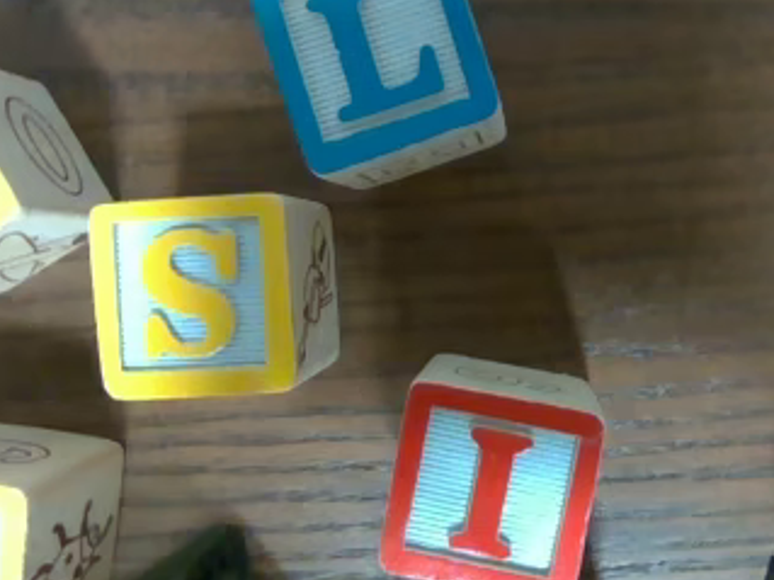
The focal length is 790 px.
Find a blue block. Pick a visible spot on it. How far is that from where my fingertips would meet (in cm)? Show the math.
Where the fingertips would meet: pixel (495, 573), depth: about 9.5 cm
Blue block: pixel (365, 18), depth: about 11.4 cm
Ahead = object depth - fingertip depth = 11.4 - 9.5 = 1.9 cm
Right of the fingertips: about -1.9 cm
Down from the fingertips: about -7.4 cm
Straight-line distance = sqrt(ahead^2 + right^2 + down^2) = sqrt(1.9^2 + (-1.9)^2 + (-7.4)^2) = 7.9 cm
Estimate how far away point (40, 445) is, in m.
0.14
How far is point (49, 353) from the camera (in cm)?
14.9
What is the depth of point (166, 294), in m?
0.12
